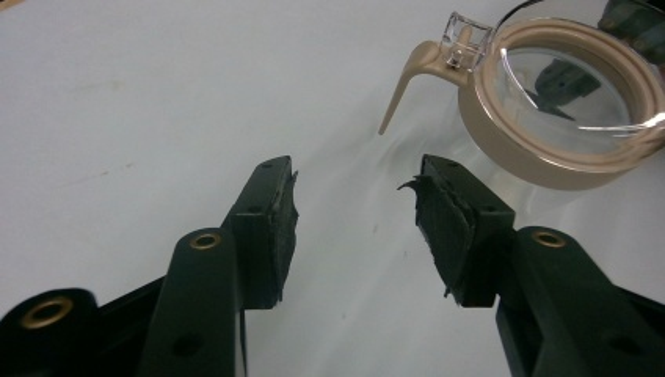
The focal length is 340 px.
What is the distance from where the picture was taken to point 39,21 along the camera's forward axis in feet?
0.85

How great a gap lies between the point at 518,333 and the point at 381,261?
0.424 feet

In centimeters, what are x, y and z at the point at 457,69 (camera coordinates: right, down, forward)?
(5.5, -5.3, 15.1)

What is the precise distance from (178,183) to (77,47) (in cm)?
14.6

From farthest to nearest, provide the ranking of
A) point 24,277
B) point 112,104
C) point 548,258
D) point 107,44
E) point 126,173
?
point 107,44 → point 112,104 → point 126,173 → point 24,277 → point 548,258

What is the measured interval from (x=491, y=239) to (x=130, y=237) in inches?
7.24

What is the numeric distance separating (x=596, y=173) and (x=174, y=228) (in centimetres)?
20.2

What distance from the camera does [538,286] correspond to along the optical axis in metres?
0.06

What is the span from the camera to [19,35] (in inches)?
9.84

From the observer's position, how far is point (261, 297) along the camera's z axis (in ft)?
0.27

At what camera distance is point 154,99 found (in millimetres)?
234

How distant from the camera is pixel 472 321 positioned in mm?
185

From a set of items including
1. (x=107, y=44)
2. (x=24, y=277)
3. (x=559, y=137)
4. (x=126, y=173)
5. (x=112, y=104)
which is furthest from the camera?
(x=107, y=44)

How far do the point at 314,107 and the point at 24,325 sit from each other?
0.691 feet

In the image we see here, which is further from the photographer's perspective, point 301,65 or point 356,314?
point 301,65

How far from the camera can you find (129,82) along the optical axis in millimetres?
239

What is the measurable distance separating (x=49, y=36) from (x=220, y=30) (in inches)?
4.85

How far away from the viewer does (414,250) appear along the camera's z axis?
202 mm

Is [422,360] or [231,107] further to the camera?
[231,107]

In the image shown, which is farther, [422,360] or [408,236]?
[408,236]

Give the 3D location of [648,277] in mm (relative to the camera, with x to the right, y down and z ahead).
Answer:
(196, 55, 210)

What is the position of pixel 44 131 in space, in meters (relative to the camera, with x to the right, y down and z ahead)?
(-0.182, -0.036, 0.213)

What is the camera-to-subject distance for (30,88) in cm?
22.8
